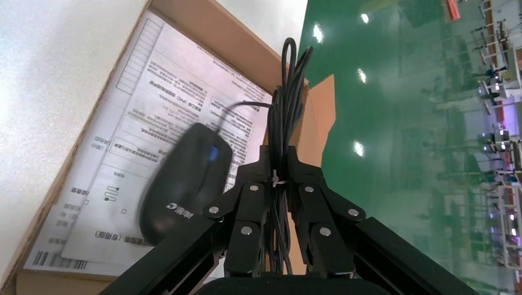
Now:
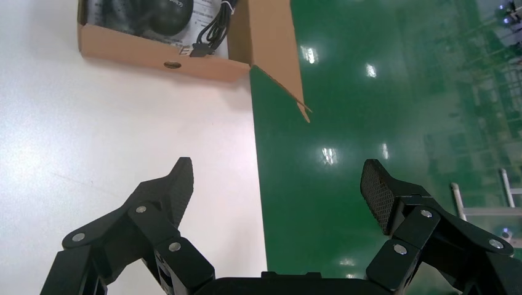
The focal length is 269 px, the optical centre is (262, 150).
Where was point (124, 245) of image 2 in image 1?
on the gripper
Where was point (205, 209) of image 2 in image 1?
out of view
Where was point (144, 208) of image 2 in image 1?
on the gripper
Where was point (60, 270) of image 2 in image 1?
on the gripper
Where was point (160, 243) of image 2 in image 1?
on the gripper
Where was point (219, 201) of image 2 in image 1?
out of view
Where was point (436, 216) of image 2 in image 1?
on the gripper
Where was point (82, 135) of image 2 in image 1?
out of view
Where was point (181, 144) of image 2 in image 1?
out of view
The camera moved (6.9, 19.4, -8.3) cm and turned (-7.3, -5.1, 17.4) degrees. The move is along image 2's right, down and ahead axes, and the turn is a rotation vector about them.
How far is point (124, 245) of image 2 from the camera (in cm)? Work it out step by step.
Match in image 1: it moves with the camera, so can't triangulate
Estimated depth ≈ 9.7 cm
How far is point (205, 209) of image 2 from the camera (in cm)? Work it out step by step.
Match in image 1: out of view, so can't triangulate
Estimated depth ≈ 30.7 cm
